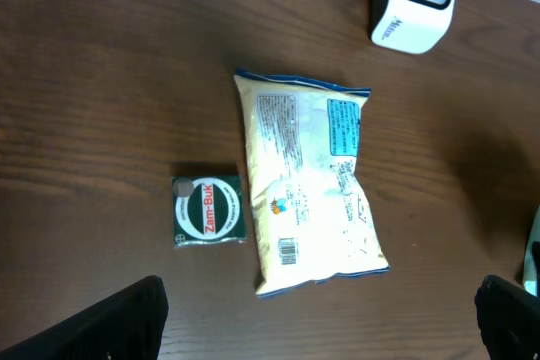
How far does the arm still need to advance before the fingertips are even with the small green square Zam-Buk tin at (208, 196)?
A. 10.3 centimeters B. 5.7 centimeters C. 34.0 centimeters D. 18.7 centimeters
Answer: D
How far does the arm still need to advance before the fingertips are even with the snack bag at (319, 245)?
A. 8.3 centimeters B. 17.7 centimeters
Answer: B
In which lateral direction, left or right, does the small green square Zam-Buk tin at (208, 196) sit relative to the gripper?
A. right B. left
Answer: B
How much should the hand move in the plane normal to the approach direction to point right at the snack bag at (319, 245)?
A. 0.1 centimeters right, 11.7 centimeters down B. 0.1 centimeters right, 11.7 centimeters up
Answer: A
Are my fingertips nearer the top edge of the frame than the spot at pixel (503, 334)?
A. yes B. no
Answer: A
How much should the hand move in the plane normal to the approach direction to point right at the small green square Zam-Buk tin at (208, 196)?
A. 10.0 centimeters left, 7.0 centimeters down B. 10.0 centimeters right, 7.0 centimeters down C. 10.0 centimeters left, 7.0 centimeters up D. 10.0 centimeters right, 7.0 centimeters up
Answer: A
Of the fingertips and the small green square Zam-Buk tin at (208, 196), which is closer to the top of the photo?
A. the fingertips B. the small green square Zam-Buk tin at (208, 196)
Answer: B
